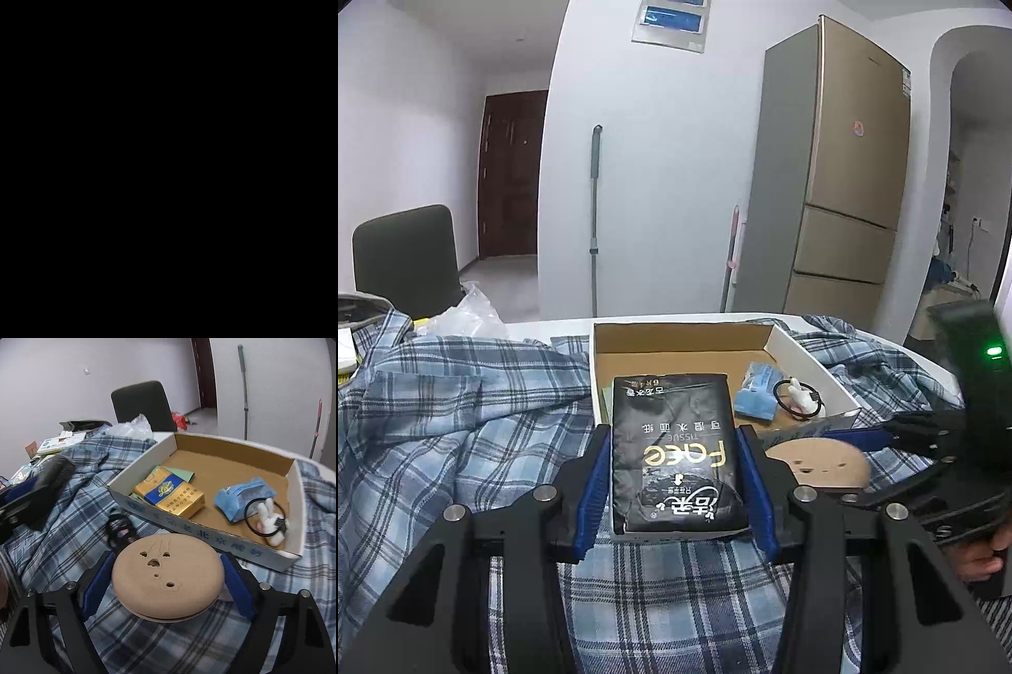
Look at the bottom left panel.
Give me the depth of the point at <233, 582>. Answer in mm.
86 millimetres.
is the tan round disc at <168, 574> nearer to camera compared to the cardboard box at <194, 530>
Yep.
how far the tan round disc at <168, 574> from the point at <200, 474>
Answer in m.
0.194 metres.
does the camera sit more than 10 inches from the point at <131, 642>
Nope.
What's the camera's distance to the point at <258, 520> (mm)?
175 millimetres.
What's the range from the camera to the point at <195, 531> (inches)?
6.2 inches.
